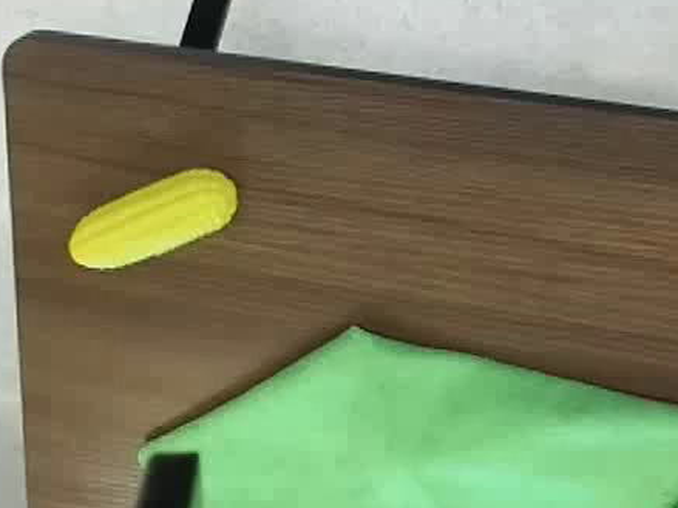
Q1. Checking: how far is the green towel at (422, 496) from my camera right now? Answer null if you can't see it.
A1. 61.3 cm.

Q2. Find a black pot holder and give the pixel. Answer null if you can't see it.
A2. null

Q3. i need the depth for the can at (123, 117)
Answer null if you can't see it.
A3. null

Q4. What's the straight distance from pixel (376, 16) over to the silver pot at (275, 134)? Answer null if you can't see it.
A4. null

